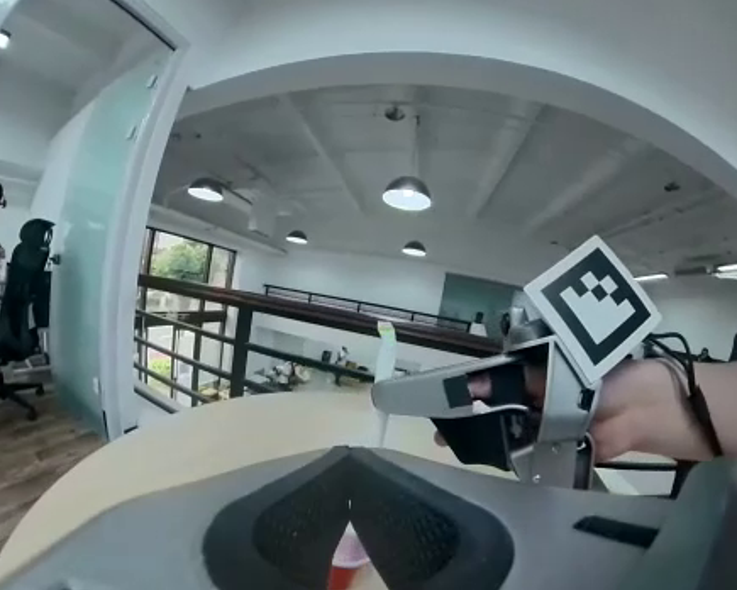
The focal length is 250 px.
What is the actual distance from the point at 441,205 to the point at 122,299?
6.139 m

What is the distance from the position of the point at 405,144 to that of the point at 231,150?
9.835 ft

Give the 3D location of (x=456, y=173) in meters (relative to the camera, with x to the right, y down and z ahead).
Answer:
(1.631, -2.247, 4.482)

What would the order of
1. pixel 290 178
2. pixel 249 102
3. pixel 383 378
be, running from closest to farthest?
1. pixel 383 378
2. pixel 249 102
3. pixel 290 178

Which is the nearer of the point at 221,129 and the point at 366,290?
the point at 221,129

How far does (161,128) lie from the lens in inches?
40.57

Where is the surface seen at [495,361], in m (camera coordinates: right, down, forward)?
(0.077, 0.039, 0.144)

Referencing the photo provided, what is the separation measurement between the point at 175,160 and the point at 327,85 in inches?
147.12

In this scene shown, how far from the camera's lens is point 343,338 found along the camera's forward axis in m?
6.906

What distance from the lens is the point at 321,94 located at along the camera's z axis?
278.9 centimetres

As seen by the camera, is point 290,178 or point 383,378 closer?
point 383,378

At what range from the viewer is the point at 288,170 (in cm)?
468.7

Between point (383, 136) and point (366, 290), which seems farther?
point (366, 290)

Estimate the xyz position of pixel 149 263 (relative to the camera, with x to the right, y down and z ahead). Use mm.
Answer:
(-4162, -709, 3949)

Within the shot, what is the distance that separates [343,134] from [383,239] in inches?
129.92

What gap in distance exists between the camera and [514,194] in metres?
4.778

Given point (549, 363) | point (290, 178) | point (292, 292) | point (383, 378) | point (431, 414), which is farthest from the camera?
point (292, 292)

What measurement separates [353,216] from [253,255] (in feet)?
10.378

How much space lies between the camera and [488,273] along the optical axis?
253.89 inches

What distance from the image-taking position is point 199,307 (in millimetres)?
5544

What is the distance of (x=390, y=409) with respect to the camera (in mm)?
169

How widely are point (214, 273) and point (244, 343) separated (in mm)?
5856

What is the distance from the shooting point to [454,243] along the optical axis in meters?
6.540
